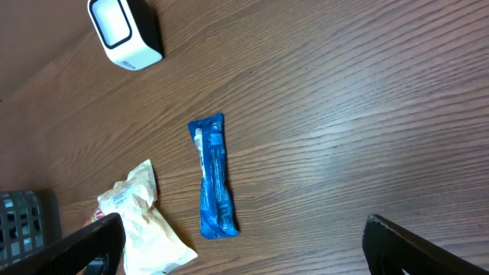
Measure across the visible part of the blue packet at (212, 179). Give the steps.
Actual span ~ 19.5 cm
Edges: (205, 118), (220, 237)
Span in the image = sqrt((220 - 205)**2 + (237 - 118)**2) = 120 px
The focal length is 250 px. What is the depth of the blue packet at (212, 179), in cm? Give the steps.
Distance from the camera = focal length * actual span / span in the image = 250 * 19.5 / 120 = 40.6 cm
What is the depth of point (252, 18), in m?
0.384
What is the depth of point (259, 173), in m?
0.381
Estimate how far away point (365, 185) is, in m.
0.316
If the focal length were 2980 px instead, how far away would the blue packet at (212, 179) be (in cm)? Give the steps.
Distance from the camera = focal length * actual span / span in the image = 2980 * 19.5 / 120 = 484.2 cm
